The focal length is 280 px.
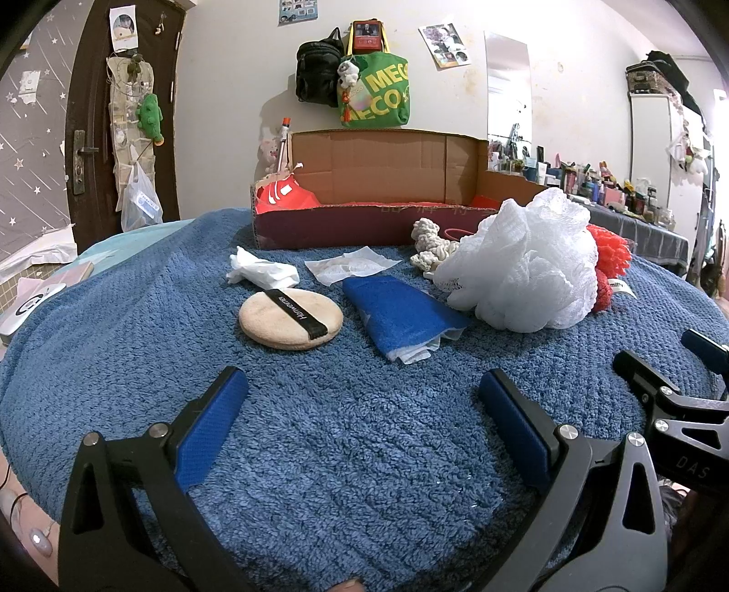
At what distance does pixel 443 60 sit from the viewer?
1038 mm

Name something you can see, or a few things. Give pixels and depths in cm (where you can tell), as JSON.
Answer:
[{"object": "flat clear sachet", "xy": [352, 268]}, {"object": "knotted cream rope toy", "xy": [431, 248]}, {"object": "crumpled white tissue", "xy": [262, 271], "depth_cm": 17.5}, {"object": "round beige powder puff", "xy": [290, 319], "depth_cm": 13.2}, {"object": "box", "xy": [365, 223], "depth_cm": 25.0}, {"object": "folded blue cloth", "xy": [401, 314], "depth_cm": 13.8}]

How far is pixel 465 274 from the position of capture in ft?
0.456

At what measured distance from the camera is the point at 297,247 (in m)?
0.262

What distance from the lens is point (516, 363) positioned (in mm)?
114

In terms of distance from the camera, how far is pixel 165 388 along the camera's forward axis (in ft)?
0.306

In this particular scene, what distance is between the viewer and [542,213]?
108 millimetres

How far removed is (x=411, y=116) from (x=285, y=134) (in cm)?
61.9

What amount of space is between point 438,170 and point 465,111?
3.486 ft

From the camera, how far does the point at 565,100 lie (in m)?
1.067

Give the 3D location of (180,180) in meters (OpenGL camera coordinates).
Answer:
(-1.047, 0.636, -1.285)

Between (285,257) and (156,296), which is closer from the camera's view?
(156,296)

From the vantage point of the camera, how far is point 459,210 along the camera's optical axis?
0.245 m

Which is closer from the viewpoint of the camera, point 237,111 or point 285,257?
point 285,257

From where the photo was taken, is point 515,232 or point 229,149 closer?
point 515,232

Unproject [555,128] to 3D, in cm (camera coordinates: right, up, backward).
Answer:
(114.5, 96.4, -116.2)

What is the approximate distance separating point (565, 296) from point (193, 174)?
1698 millimetres

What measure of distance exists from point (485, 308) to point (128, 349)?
191mm
